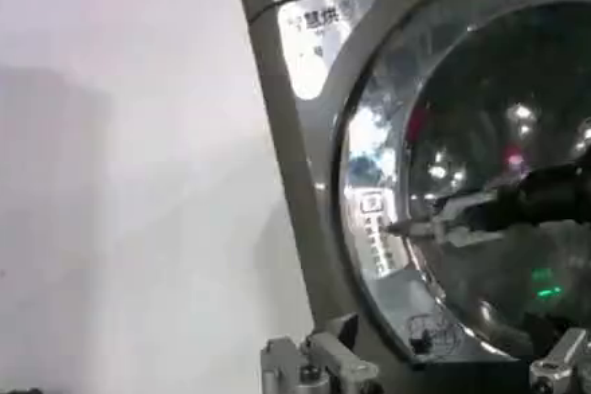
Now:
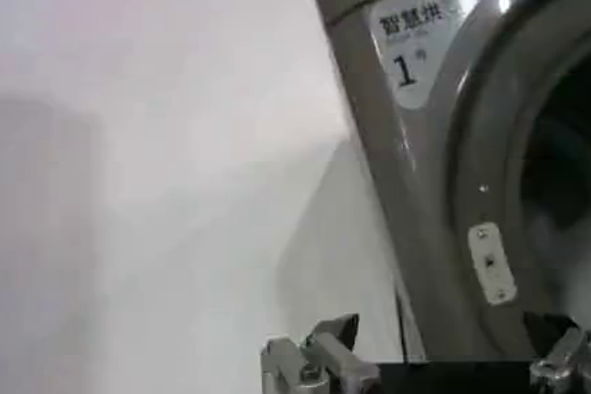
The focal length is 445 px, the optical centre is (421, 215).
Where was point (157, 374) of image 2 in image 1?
[142, 328]
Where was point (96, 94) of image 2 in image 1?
[103, 69]
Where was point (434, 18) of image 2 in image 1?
[332, 20]
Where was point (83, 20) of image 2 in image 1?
[96, 1]
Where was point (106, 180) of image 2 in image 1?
[108, 149]
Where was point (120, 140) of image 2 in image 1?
[122, 113]
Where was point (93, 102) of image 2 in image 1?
[100, 77]
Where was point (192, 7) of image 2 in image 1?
out of view
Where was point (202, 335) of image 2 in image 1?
[183, 296]
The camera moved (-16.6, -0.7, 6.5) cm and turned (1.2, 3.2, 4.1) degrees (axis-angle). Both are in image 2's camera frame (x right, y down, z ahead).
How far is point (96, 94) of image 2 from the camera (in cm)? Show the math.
In image 1: (103, 69)
Lens distortion: small
Without the rotation = (103, 69) rotated by (-1.2, -3.2, -4.1) degrees = (56, 98)
Parallax in x = 56 − 96 = -40 px
Pixels from centre = 56 − 421 = -365 px
Depth = (focal length × move right − pixels from centre × move ahead) / parallax = (445 × (-16.6) − (-365) × 6.5) / (-40) = (-7387 − (-2372.5)) / (-40) = -5014.5 / (-40) = 125.4 cm
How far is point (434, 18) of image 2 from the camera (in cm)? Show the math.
In image 1: (332, 20)
Lens distortion: small
Without the rotation = (332, 20) rotated by (-1.2, -3.2, -4.1) degrees = (293, 36)
Parallax in x = 293 − 434 = -141 px
Pixels from centre = 293 − 421 = -128 px
Depth = (focal length × move right − pixels from centre × move ahead) / parallax = (445 × (-16.6) − (-128) × 6.5) / (-141) = (-7387 − (-832)) / (-141) = -6555 / (-141) = 46.5 cm
